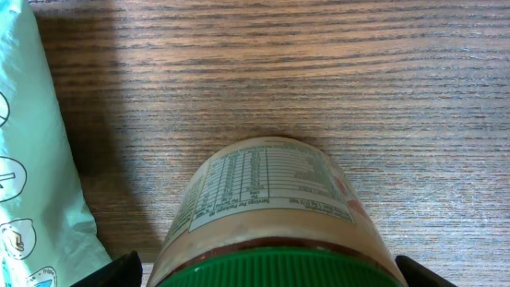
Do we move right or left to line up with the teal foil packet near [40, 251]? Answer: I'm going with left.
